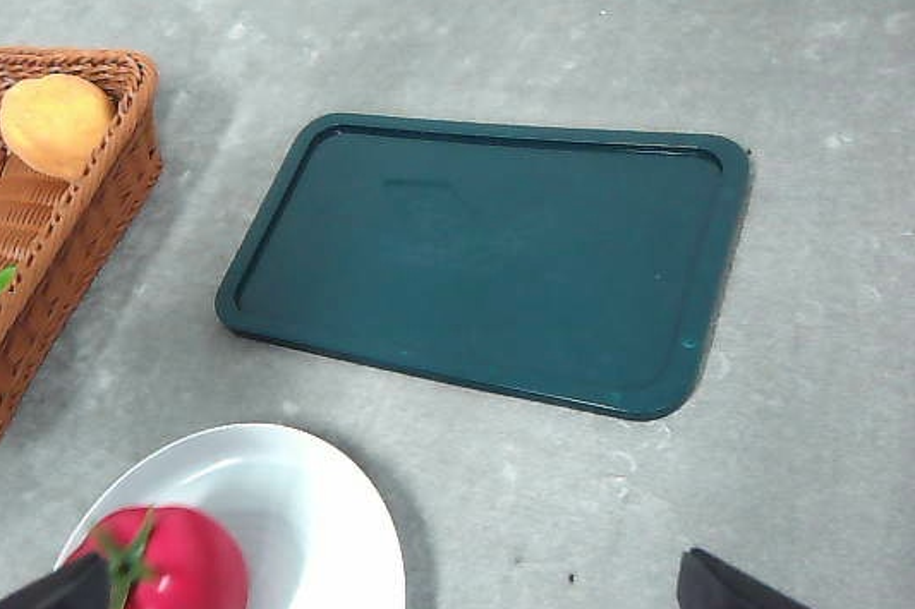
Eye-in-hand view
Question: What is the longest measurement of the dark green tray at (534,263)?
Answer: About 10.3 in

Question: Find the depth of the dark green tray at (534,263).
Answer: About 15.7 in

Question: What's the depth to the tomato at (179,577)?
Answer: About 12.2 in

